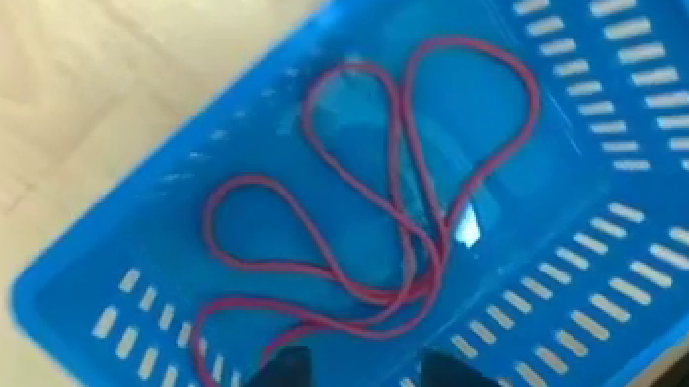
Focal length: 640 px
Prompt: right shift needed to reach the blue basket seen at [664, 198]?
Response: Yes

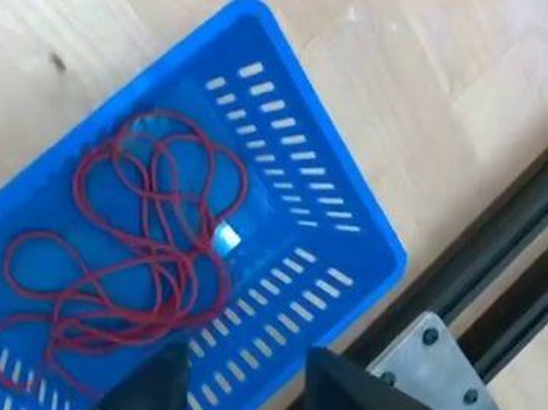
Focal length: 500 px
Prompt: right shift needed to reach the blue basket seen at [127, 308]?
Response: No

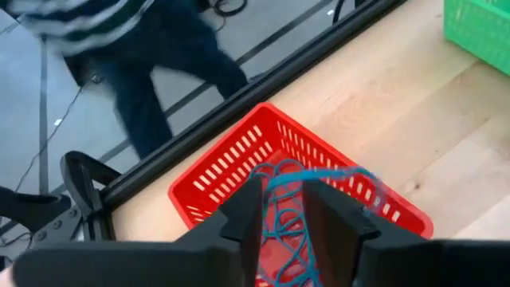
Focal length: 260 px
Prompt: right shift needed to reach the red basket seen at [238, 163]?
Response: No

